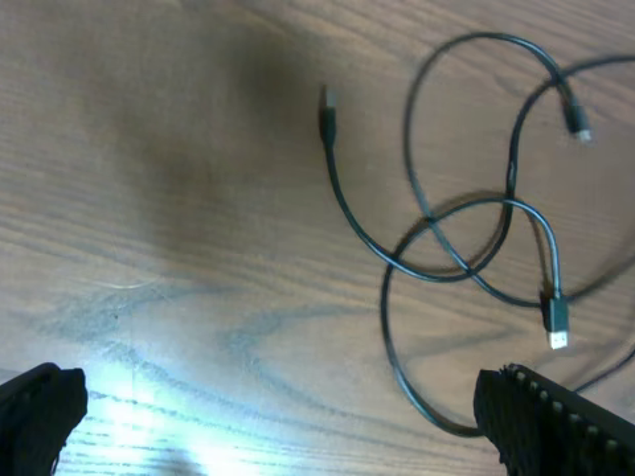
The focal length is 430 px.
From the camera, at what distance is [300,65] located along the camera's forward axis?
0.992ft

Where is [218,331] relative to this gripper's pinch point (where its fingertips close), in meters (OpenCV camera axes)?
(-0.055, 0.026, 0.177)

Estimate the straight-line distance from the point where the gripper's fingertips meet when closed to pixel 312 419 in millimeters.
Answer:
208

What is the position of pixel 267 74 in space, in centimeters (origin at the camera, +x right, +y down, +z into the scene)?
(-3.5, -11.3, 29.5)

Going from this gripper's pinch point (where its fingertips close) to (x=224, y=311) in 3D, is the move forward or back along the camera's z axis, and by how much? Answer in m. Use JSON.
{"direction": "forward", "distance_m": 0.179}

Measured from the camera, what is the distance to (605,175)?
1.203 feet

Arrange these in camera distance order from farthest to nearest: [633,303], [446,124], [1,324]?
[633,303], [446,124], [1,324]

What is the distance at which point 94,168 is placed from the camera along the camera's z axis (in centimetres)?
25.9

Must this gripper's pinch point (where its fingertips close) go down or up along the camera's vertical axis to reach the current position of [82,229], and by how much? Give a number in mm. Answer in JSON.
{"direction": "up", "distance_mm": 39}

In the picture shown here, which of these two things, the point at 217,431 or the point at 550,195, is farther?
the point at 550,195

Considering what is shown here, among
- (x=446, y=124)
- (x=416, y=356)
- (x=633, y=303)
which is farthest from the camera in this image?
(x=633, y=303)

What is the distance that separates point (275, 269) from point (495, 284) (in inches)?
6.55

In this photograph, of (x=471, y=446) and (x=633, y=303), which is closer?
(x=471, y=446)

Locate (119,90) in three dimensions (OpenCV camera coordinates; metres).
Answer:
(-0.128, -0.095, 0.267)

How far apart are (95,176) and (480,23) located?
0.310 m

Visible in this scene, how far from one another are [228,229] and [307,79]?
12.0cm

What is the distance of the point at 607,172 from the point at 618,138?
32 mm

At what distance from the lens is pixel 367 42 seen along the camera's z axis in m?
0.318

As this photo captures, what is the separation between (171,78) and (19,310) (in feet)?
0.566

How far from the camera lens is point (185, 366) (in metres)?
0.264

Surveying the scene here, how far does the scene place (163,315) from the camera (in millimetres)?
263

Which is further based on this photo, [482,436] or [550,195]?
[550,195]

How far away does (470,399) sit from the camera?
0.316 meters

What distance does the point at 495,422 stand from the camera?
0.096 meters

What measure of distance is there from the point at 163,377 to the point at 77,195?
0.411 feet

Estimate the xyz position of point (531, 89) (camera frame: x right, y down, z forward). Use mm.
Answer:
(169, -119, 354)

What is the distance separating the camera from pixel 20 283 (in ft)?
0.793
